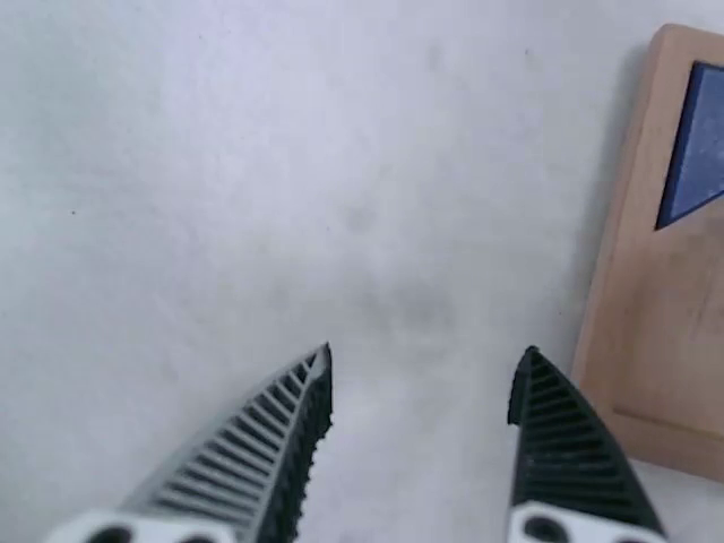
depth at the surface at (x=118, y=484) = 0.16 meters
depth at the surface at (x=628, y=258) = 0.14 meters
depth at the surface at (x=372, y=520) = 0.15 meters
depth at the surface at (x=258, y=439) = 0.10 meters
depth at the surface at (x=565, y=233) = 0.16 meters
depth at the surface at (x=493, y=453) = 0.15 meters
